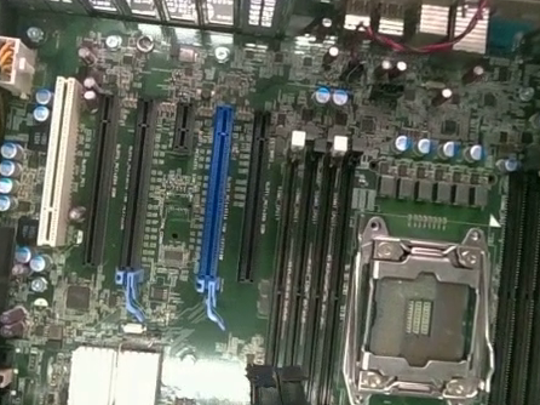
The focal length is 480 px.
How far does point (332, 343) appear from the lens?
25.6 centimetres

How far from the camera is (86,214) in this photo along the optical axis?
0.809ft

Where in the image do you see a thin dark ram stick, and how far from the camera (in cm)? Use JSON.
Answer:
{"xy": [304, 271], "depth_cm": 25.6}

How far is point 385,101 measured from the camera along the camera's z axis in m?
0.263

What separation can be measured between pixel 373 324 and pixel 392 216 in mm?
59

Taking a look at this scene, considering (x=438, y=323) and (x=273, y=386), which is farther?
(x=438, y=323)

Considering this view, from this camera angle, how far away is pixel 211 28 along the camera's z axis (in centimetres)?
25.7

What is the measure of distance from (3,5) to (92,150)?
0.088 meters

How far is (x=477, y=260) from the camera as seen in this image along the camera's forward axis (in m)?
0.260

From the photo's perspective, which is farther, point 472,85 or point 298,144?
point 472,85

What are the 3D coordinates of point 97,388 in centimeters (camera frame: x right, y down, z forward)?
(-9.0, 9.7, 24.4)

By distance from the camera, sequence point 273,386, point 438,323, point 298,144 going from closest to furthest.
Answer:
point 273,386, point 298,144, point 438,323

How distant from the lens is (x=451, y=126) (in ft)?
0.868

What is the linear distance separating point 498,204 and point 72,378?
9.73 inches

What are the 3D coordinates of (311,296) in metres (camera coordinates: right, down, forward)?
(0.022, 0.050, 0.256)

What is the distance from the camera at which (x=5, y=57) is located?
0.719 ft

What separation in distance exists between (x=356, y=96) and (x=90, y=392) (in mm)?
211

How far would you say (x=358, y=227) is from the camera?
0.258m
